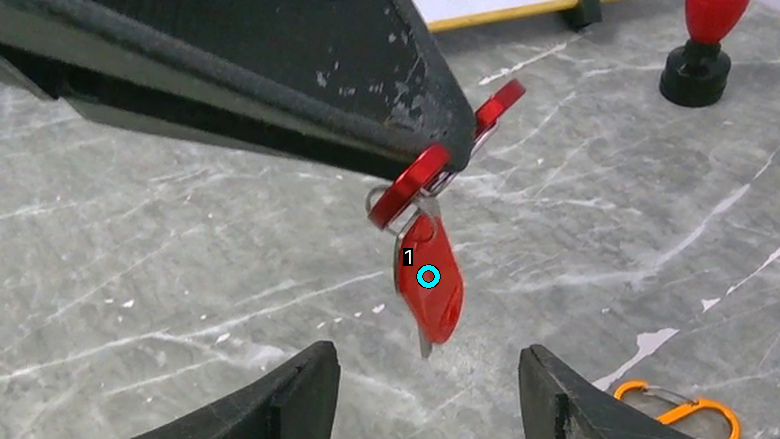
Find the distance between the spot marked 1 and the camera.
4.7 in

